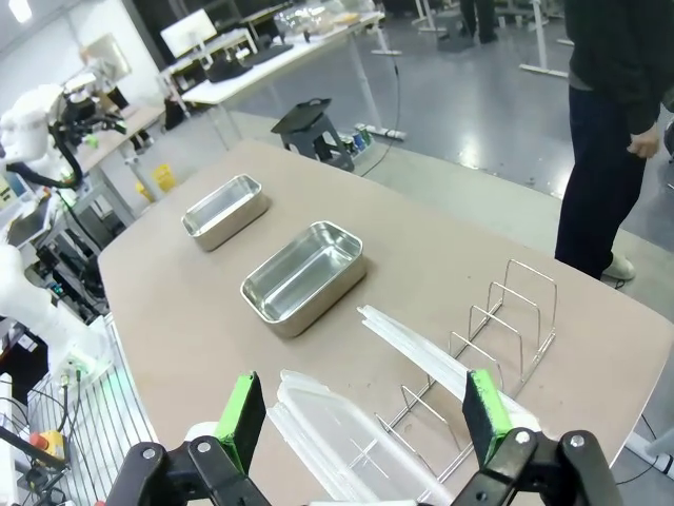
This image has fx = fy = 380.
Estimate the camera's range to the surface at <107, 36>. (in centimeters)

~412.7 centimeters

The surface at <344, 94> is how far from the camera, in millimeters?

~3484 millimeters

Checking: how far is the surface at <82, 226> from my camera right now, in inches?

~81.1 inches

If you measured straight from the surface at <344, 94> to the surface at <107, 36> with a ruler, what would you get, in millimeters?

~3856 millimeters

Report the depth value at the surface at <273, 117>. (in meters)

~3.709 meters

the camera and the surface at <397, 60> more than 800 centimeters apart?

no

